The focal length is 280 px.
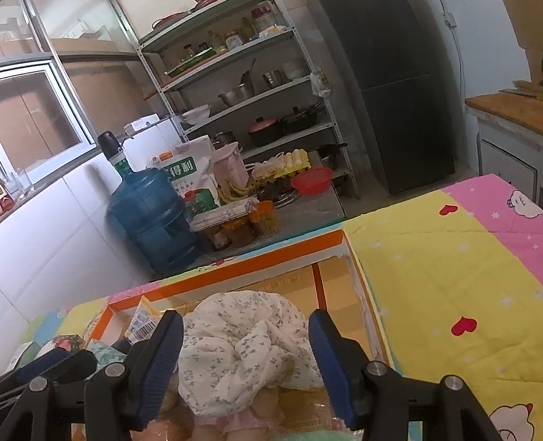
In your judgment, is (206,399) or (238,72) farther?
(238,72)

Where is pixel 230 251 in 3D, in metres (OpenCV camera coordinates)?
(-0.146, 0.111, 0.980)

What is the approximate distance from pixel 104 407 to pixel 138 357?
0.026 meters

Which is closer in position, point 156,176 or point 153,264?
point 156,176

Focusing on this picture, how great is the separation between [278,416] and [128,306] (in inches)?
9.80

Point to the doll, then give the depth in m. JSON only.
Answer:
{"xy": [247, 347], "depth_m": 0.123}

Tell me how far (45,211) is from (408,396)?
0.959 meters

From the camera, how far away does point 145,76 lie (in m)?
1.832

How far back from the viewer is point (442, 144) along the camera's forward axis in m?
1.582

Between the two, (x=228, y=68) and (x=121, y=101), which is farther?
(x=228, y=68)

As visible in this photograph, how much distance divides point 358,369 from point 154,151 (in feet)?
5.199

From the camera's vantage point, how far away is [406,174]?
1.702 metres

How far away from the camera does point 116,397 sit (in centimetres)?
5.6

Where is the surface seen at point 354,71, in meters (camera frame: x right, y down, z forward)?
(0.503, -0.886, 1.405)

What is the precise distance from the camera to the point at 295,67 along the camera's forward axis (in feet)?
5.903

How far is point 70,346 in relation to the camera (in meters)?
0.220

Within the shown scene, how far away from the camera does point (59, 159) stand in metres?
0.846

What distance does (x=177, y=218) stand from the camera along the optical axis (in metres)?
0.991
